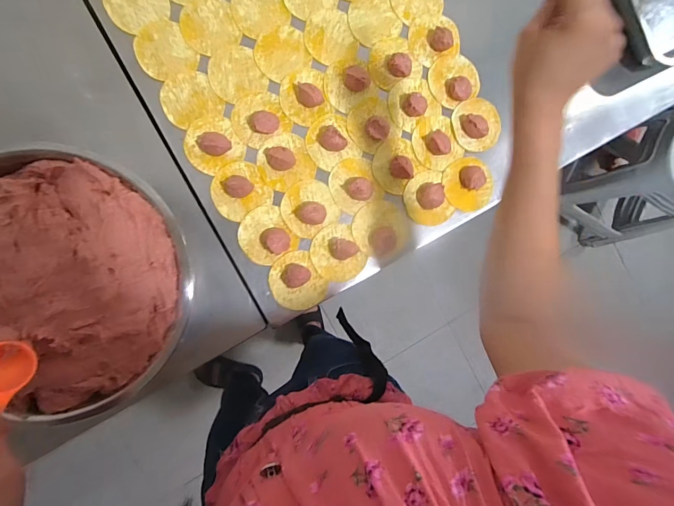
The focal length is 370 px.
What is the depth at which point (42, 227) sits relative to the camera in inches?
14.04

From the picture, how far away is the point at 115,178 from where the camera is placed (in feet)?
1.302

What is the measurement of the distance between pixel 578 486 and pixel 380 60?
22.02 inches

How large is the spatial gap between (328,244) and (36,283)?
33.7 cm

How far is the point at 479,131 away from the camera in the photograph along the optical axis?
568 millimetres

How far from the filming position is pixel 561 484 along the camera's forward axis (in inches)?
7.78

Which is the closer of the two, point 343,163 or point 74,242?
point 74,242

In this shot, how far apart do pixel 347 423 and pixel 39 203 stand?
35.8cm

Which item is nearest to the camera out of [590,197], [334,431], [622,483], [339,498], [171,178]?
[622,483]

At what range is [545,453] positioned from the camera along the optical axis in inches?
8.42

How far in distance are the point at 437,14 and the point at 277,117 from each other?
0.303 meters

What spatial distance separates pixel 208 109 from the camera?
522mm

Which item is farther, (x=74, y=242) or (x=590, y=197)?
(x=590, y=197)

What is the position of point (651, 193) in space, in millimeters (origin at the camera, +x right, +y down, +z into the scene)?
(929, -175, 1105)

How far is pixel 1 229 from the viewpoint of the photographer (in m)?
0.344

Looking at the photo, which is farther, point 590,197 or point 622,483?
point 590,197

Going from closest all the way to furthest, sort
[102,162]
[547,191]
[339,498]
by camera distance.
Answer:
1. [339,498]
2. [547,191]
3. [102,162]

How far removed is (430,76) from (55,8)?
52.3cm

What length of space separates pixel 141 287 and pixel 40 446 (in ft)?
0.856

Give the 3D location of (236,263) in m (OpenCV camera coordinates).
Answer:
(-0.142, 0.015, 0.528)

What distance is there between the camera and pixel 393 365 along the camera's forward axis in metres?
1.428

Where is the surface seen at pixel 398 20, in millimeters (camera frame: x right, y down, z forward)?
(95, -356, 572)

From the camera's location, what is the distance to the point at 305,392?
451mm
